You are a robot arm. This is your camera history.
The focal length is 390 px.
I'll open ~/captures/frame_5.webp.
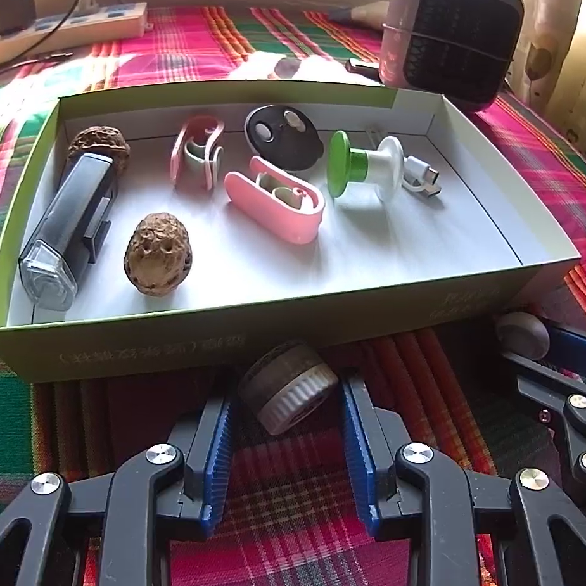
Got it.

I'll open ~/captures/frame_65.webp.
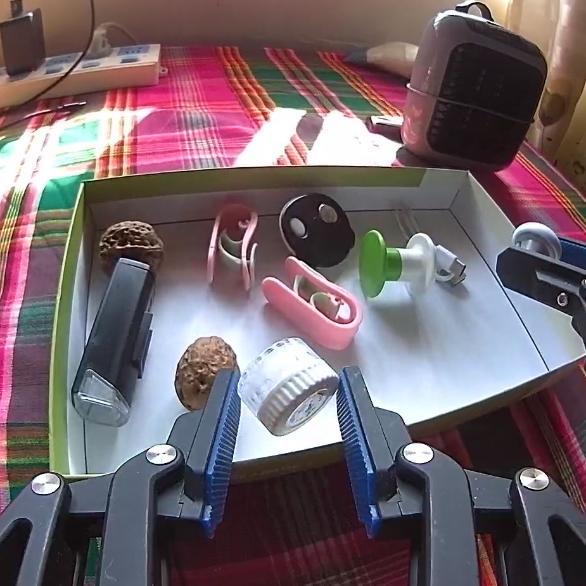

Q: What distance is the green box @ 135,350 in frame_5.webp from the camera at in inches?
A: 4.3
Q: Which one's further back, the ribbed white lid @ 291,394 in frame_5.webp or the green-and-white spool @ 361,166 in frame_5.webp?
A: green-and-white spool
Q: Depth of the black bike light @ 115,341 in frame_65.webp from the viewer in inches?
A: 5.2
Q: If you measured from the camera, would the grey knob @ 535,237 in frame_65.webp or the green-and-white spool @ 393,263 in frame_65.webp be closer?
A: grey knob
